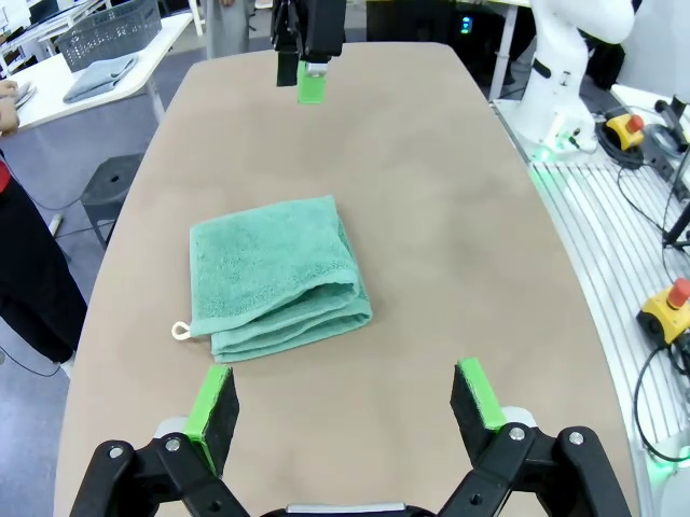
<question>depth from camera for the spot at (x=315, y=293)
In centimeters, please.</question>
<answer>About 39.0 cm.</answer>
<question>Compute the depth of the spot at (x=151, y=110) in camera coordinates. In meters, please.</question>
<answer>Around 2.346 m.</answer>
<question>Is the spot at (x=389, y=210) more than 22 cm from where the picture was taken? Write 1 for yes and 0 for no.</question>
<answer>1</answer>
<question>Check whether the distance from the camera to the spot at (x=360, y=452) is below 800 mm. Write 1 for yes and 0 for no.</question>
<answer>1</answer>
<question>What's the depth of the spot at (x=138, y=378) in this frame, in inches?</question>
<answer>Somewhere near 14.2 in.</answer>
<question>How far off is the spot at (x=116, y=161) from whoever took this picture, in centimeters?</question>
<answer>Somewhere near 132.0 cm.</answer>
